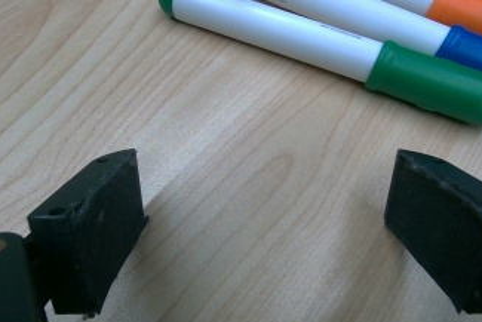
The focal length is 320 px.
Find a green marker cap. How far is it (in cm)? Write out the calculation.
Pixel: (450, 89)
Endpoints: (436, 112), (452, 63)
Size in the image = √((452 - 436)² + (112 - 63)²) = 52 px
Actual size ≈ 1.7 cm
Distance = focal length × actual size / size in the image = 320 × 1.7 / 52 = 10.5 cm
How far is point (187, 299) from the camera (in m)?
0.092
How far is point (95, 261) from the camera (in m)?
0.062
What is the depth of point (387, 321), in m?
0.091
